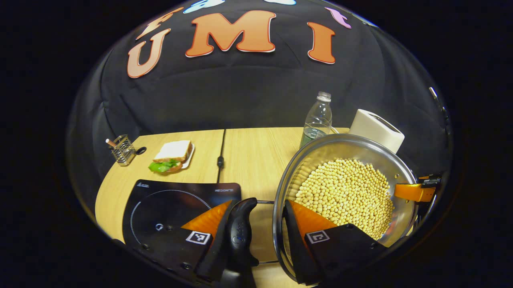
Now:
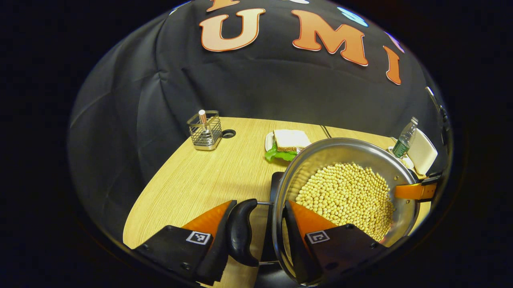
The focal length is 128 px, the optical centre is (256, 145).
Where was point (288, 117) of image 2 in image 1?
[199, 127]
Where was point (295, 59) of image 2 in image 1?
[191, 69]
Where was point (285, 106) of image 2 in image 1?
[191, 117]
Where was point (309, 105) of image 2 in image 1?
[213, 110]
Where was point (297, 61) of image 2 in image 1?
[191, 69]
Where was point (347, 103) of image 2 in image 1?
[258, 99]
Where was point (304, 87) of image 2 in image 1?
[202, 93]
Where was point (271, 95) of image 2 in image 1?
[176, 108]
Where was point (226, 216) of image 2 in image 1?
on the gripper
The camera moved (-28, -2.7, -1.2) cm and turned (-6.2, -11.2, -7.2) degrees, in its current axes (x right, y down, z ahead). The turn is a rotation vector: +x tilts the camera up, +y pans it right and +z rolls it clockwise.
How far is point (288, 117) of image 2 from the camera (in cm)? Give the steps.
Match in image 1: (199, 127)
Lens distortion: too large to triangulate
Depth: about 56.5 cm
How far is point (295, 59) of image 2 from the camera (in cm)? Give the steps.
Match in image 1: (191, 69)
Lens distortion: too large to triangulate
Depth: about 36.2 cm
